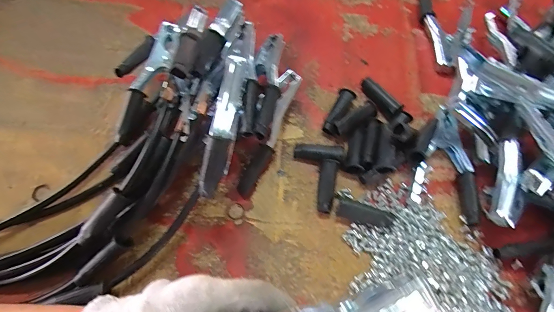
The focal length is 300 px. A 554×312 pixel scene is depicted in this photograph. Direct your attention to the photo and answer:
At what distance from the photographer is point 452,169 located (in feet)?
1.239

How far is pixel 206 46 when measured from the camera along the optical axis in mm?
341

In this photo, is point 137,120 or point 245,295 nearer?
point 245,295

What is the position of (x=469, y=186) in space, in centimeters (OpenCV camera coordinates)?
(21.8, 3.5, 34.5)

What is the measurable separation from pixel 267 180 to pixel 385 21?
0.310m

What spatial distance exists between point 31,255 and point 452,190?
1.548ft

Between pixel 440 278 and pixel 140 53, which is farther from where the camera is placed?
pixel 140 53

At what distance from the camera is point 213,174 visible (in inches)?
11.47

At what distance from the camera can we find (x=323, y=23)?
1.520 feet

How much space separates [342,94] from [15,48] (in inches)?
18.24

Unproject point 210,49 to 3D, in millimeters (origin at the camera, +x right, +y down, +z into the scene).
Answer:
(-76, -121, 346)

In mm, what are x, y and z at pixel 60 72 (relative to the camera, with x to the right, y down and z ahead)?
(-312, -119, 438)

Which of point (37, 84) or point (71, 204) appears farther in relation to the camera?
point (37, 84)

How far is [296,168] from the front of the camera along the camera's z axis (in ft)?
1.235

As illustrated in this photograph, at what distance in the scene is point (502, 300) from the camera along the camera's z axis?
31.9 cm

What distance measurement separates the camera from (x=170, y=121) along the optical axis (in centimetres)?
36.1

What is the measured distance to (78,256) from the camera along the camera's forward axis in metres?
0.305

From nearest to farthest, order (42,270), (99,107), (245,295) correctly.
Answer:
1. (245,295)
2. (42,270)
3. (99,107)

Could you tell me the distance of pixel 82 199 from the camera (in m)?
0.354

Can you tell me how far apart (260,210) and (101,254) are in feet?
0.552

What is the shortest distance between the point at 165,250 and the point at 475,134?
0.393 meters

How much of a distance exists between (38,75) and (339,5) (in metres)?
0.450

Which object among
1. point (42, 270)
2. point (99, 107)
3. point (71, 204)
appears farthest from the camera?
point (99, 107)
